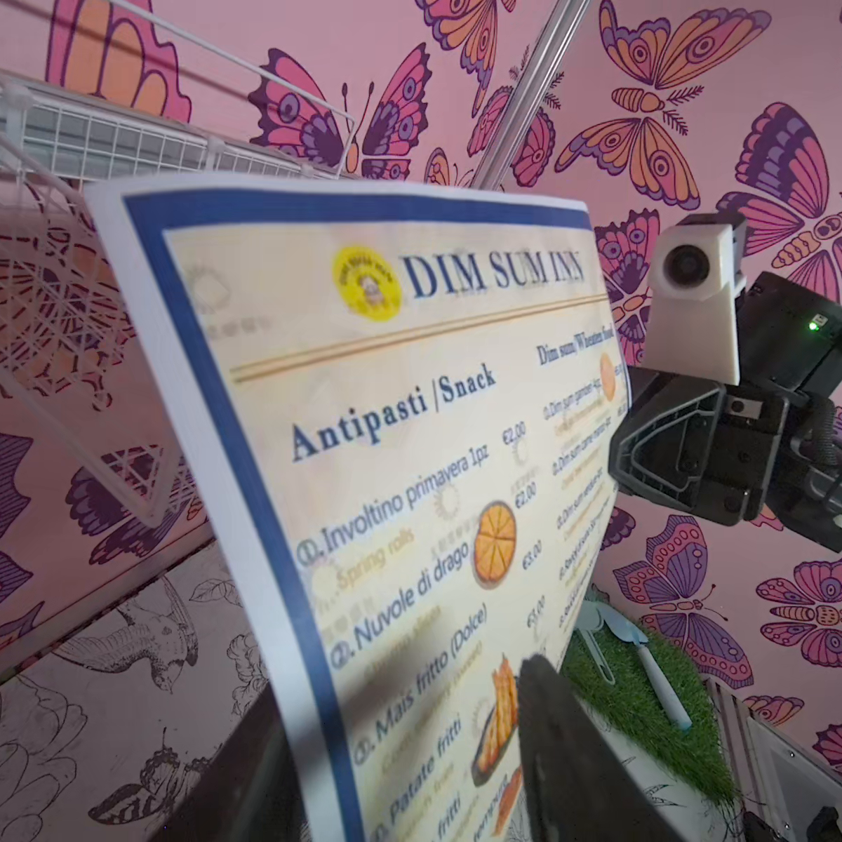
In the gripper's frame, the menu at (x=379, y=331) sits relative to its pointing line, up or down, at 6.1 centimetres up.
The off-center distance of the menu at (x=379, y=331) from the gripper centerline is 0.8 centimetres to the left.
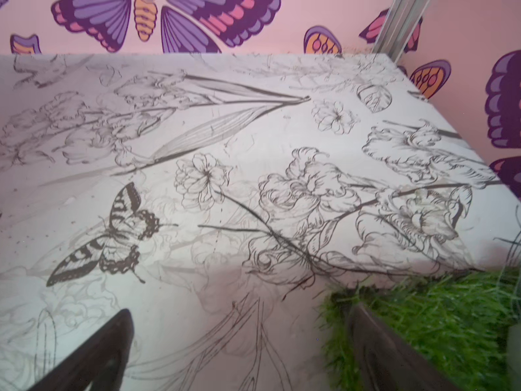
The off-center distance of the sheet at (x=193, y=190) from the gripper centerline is 4.6 centimetres to the left.
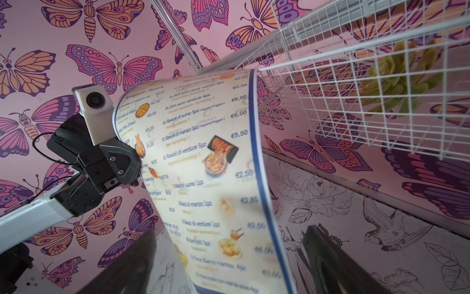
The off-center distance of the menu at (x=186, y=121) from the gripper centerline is 3.5 centimetres to the left.
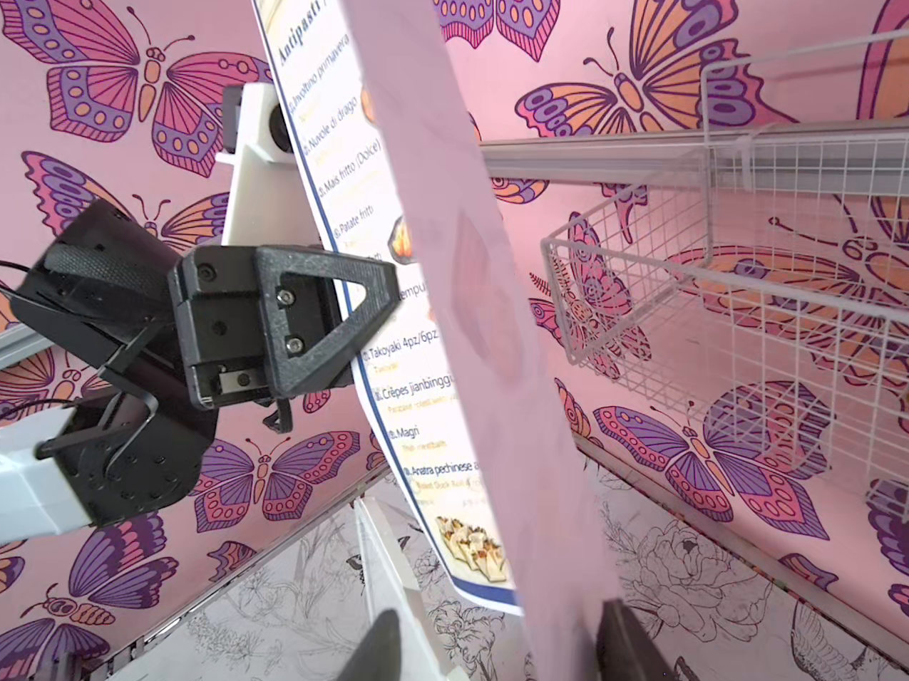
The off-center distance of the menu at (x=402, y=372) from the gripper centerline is 4.5 centimetres to the left.
